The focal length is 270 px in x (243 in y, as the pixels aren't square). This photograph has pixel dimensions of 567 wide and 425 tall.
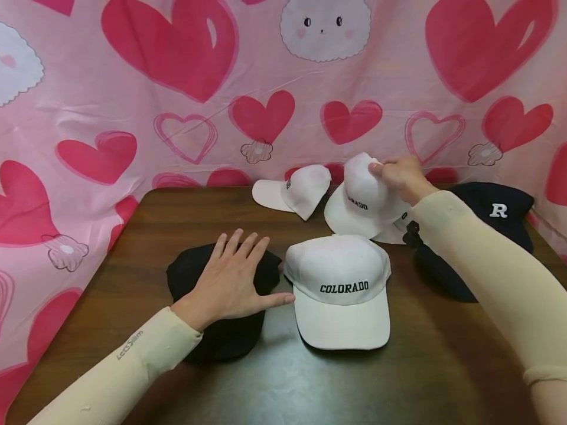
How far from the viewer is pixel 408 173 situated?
17.19 inches

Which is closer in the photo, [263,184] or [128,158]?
[128,158]

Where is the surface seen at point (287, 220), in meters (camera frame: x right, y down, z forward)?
(0.011, 0.022, 0.689)

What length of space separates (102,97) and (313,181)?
464mm

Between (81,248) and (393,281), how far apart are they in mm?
605

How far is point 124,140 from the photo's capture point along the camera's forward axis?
24.29 inches

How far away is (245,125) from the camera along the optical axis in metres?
0.682

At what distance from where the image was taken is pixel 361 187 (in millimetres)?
556

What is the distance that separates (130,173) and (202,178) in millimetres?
189

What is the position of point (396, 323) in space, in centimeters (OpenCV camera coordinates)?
(20.1, 22.1, 48.0)

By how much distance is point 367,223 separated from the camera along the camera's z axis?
602 millimetres

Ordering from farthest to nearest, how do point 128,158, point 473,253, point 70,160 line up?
point 128,158 → point 70,160 → point 473,253

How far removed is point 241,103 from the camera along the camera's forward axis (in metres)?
0.634

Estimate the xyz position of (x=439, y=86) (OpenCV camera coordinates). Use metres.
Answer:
(0.348, -0.313, 0.593)

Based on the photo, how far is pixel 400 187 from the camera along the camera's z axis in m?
0.449

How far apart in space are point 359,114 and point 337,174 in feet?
0.584

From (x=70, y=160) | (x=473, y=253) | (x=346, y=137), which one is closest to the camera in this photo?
(x=473, y=253)

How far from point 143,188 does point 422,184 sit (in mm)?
692

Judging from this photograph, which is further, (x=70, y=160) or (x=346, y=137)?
(x=346, y=137)

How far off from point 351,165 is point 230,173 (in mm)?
374

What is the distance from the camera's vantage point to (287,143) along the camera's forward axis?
2.430 feet

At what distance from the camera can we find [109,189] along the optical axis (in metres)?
0.644

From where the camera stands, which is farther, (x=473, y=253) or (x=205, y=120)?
(x=205, y=120)
